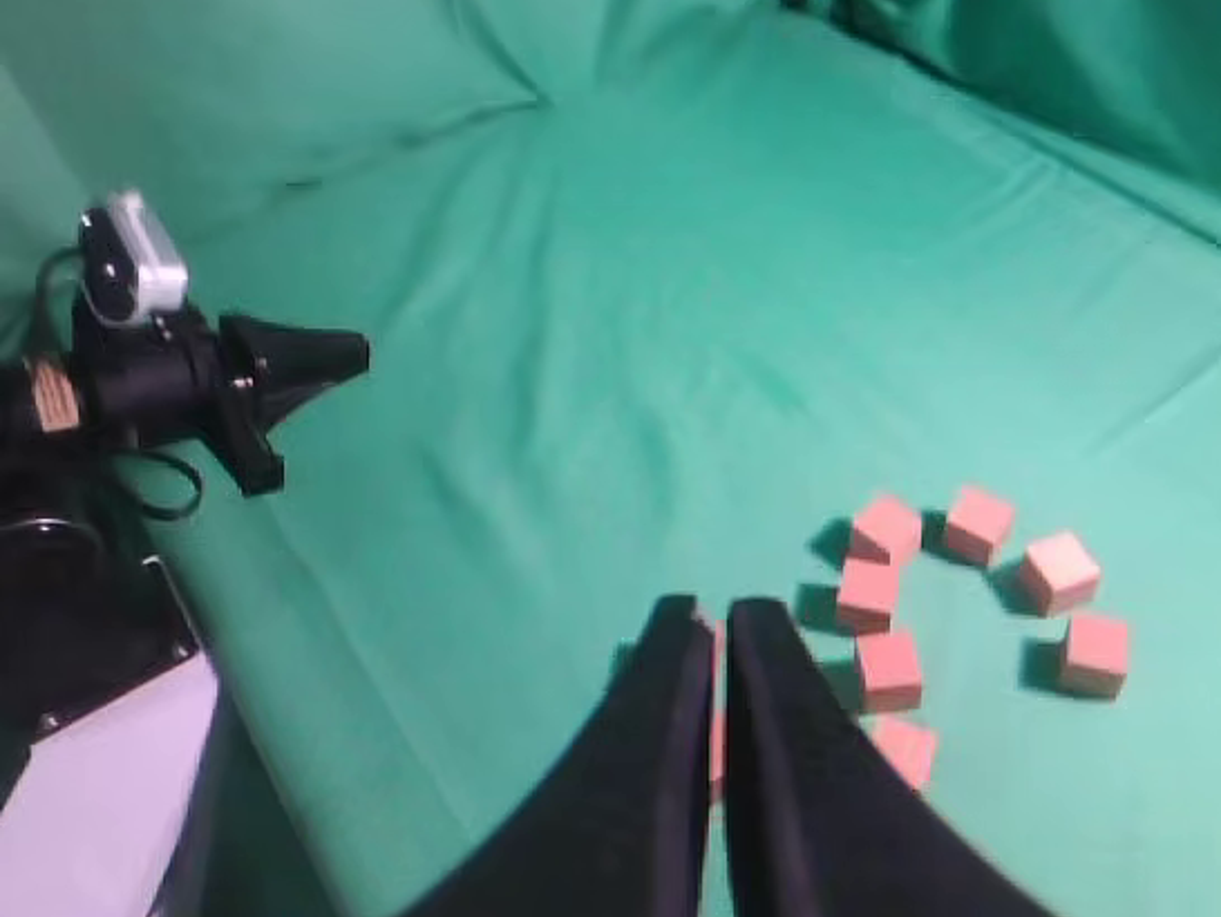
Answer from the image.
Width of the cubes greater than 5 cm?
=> no
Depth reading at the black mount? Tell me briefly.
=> About 53.2 cm.
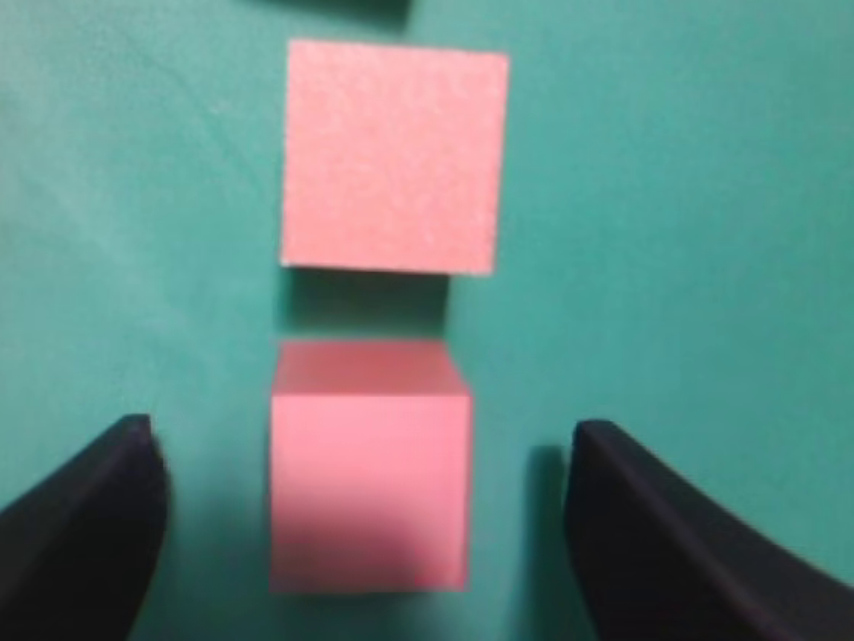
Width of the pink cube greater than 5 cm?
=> no
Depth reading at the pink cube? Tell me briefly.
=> About 10.8 cm.
